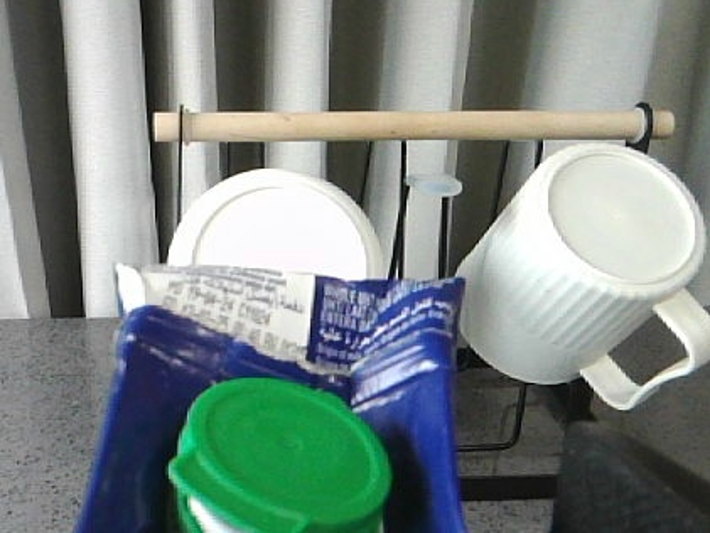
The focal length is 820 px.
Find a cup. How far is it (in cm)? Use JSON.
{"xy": [594, 248], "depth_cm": 33.8}
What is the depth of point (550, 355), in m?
0.382
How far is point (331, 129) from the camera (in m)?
0.385
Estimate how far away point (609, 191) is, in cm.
35.1
